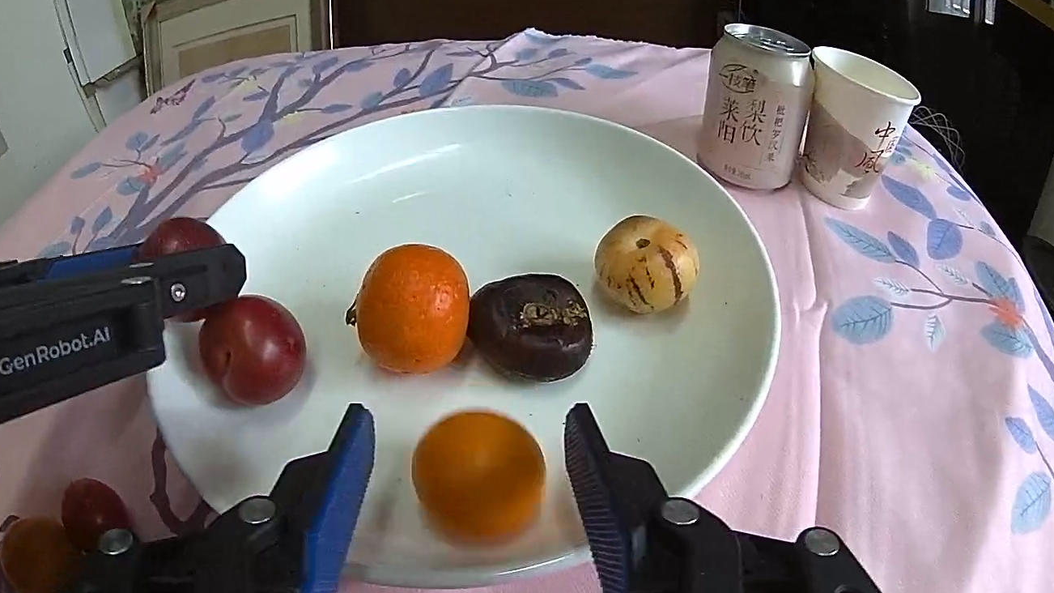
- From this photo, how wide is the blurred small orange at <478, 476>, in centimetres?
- 3.5 cm.
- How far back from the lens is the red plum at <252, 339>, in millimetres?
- 156 mm.
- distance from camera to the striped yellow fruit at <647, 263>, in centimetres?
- 17.4 cm.
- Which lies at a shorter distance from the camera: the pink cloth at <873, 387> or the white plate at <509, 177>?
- The pink cloth.
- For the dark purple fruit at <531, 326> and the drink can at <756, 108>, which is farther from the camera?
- The drink can.
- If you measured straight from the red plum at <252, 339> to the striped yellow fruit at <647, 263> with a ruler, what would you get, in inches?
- 5.6 in.
